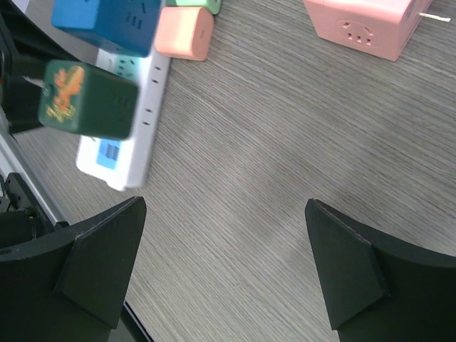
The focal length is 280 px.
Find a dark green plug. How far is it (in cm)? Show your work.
Position in the image: (87, 101)
Endpoints: (82, 135), (94, 66)
Span in the image = sqrt((94 - 82)^2 + (135 - 66)^2) = 70 px
Physical span: about 5.3 cm
Depth = focal length * physical span / span in the image = 280 * 5.3 / 70 = 21.2 cm
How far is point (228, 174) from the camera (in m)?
0.247
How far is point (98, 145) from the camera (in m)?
0.282
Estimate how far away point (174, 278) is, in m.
0.271
